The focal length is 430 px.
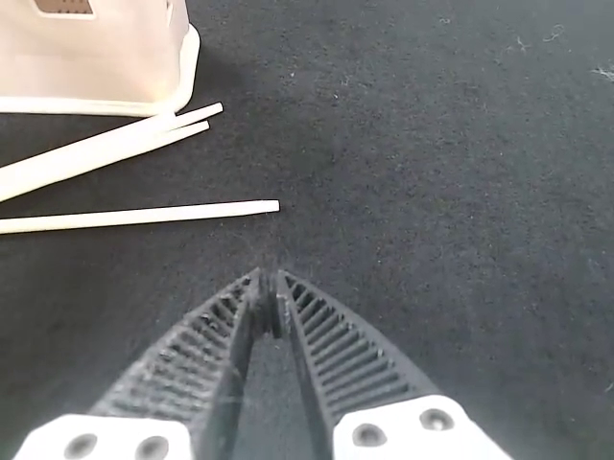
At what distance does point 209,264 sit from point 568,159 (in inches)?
7.22

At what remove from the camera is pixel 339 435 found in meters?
0.08

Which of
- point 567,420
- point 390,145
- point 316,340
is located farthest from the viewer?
point 390,145

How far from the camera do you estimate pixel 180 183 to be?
202 millimetres

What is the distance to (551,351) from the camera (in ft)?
0.57

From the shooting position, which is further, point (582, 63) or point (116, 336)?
point (582, 63)

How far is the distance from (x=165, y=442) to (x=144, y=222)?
0.440 ft

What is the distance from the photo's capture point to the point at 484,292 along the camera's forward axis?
0.18 m

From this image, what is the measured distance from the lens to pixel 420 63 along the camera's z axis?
0.811 ft

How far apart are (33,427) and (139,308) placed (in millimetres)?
53

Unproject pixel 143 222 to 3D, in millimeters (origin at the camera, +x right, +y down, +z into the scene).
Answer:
(-78, -3, 192)

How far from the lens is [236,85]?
0.23 metres

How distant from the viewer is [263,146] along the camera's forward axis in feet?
0.70

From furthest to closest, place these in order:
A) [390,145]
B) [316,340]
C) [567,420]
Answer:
[390,145] > [567,420] > [316,340]

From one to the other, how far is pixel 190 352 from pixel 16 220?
0.14 m

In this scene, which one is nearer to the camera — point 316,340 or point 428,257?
point 316,340

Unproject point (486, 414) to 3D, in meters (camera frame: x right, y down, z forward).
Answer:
(0.062, 0.069, 0.162)

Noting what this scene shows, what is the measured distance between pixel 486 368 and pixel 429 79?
0.16 meters

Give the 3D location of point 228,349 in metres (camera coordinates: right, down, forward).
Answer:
(-0.021, 0.028, 0.102)

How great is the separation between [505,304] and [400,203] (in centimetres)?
6.3

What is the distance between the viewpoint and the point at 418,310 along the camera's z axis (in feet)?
0.59

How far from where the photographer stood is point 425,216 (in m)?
0.20

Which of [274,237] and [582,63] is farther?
[582,63]
